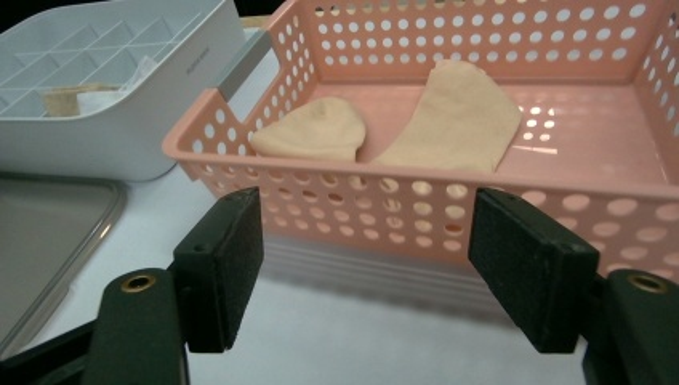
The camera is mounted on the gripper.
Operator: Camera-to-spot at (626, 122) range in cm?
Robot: 24.4 cm
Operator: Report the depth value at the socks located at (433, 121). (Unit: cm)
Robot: 27.8 cm
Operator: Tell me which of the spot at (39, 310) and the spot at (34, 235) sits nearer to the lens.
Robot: the spot at (39, 310)
